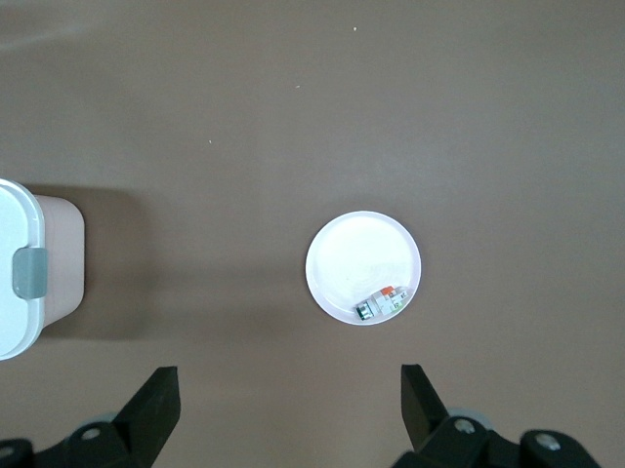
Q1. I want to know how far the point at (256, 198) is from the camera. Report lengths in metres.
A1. 0.619 metres

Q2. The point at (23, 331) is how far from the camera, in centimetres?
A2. 48.4 centimetres

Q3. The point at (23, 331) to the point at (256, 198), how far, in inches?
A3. 14.3 inches

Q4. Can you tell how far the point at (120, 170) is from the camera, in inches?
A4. 24.5 inches

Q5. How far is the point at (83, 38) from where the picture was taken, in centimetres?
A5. 60.9 centimetres

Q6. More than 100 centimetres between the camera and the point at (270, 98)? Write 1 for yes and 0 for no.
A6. 0

